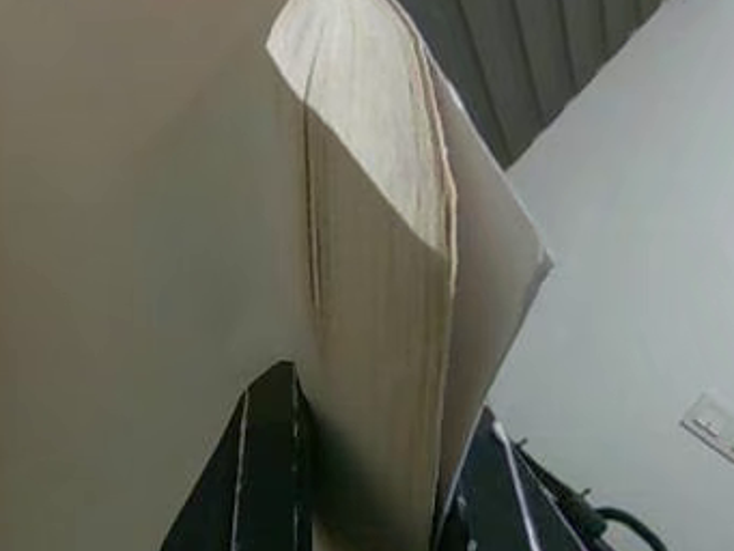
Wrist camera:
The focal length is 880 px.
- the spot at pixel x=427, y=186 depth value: 3.2 inches
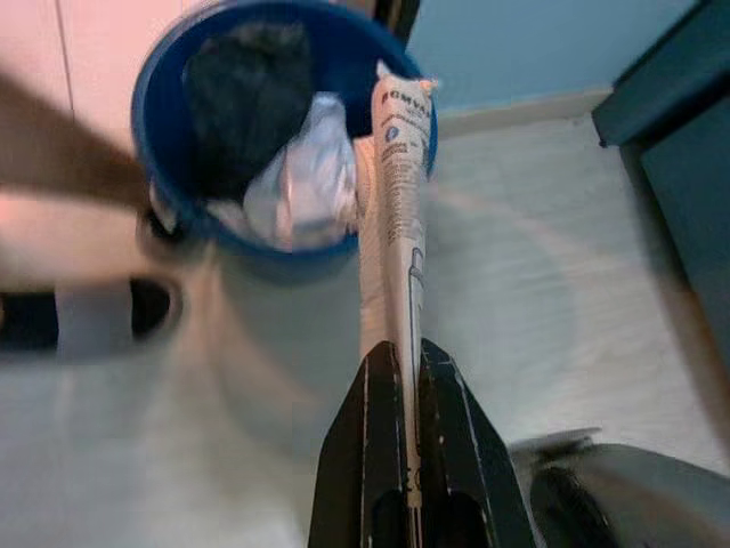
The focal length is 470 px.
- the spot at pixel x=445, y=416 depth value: 3.0 inches
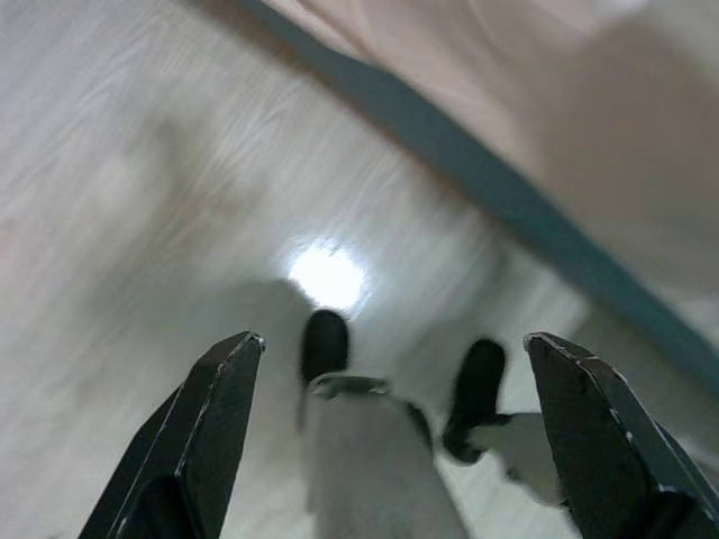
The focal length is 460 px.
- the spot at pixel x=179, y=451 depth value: 2.7 inches
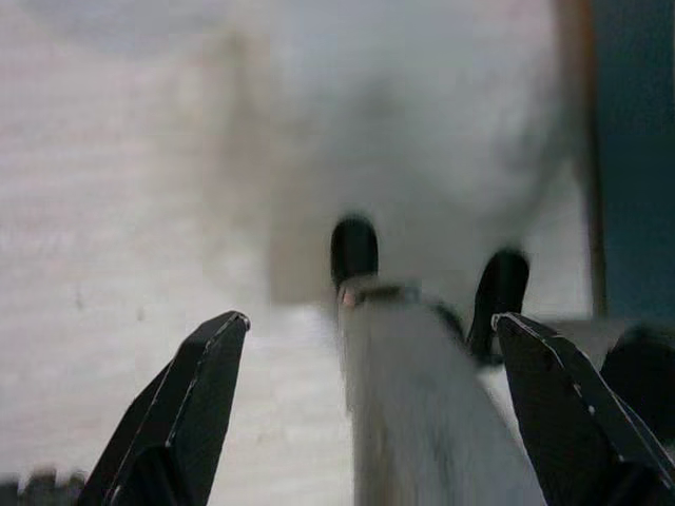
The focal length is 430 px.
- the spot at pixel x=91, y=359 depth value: 25.6 inches
